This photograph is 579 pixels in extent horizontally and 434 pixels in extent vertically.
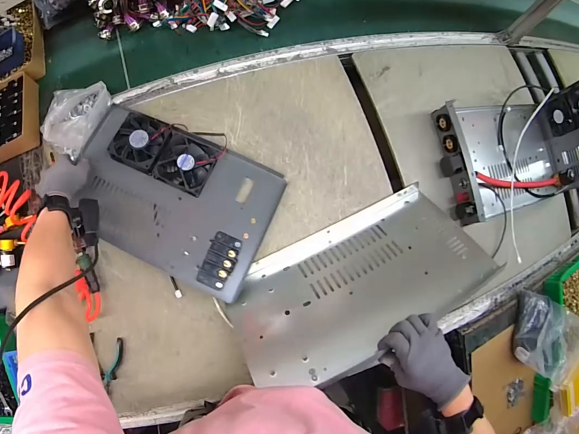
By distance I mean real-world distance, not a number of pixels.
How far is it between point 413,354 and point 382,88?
552 mm

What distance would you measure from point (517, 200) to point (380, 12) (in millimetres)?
583

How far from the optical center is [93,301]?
526mm

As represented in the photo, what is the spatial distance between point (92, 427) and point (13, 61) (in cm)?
73.8

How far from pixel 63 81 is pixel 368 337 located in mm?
790

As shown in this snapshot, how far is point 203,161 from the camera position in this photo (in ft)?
1.907

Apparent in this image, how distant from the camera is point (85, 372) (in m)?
0.211

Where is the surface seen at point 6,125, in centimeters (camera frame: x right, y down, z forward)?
(-56.6, -20.4, 49.1)

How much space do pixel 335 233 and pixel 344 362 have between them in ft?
0.826

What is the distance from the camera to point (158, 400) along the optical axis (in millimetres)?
541

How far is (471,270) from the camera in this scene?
51.1 cm

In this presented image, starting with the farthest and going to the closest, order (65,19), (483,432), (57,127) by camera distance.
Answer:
(65,19) > (57,127) > (483,432)

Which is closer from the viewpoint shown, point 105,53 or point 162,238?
point 162,238

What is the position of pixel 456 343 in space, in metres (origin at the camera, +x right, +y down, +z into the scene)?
(0.397, 0.274, 0.666)

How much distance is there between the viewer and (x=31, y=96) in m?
0.538

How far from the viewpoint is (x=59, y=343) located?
8.56 inches

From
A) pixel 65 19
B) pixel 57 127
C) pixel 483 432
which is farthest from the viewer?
pixel 65 19

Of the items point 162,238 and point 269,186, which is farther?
point 269,186

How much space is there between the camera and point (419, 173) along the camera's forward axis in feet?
2.241

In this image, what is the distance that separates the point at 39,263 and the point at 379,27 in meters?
0.851

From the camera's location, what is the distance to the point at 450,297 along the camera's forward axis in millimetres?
481

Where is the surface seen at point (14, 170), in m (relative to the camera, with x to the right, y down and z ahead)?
(-0.582, -0.111, 0.542)
